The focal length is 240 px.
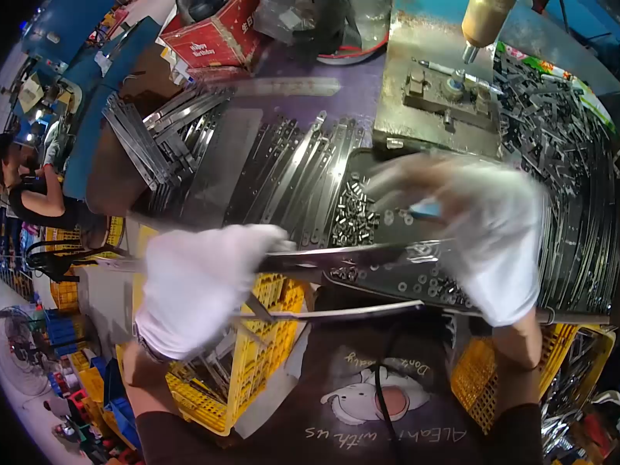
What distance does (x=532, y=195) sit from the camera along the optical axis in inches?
2.94

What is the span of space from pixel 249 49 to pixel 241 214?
15.26 inches

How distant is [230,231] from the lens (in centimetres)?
15.0

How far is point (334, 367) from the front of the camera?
311 mm

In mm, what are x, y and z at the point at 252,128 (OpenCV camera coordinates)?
(-121, -211, 447)

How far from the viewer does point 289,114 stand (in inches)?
17.01

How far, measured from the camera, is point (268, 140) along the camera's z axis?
0.434 m

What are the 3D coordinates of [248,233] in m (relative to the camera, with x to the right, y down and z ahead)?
(-0.040, 0.001, 0.149)

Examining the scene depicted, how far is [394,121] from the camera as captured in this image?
0.852ft

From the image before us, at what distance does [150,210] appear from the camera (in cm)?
49.3

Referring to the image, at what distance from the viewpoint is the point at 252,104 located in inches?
17.92

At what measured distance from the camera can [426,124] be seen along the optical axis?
251 millimetres

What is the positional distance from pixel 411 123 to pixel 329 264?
0.217 m

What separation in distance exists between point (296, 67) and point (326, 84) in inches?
3.77

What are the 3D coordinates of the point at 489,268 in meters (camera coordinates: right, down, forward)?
(0.088, 0.019, 0.092)
